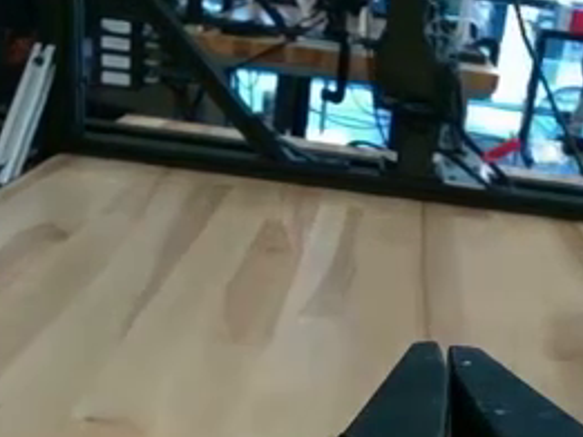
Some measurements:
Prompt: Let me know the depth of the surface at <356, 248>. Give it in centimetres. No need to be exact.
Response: 62 centimetres

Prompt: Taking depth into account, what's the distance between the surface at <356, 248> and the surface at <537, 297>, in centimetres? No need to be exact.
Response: 16 centimetres

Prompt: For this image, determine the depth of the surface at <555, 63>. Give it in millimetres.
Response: 3664 millimetres

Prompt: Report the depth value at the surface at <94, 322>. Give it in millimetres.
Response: 472 millimetres

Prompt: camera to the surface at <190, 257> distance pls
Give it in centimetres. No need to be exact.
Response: 58 centimetres

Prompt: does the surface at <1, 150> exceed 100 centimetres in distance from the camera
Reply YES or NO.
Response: NO

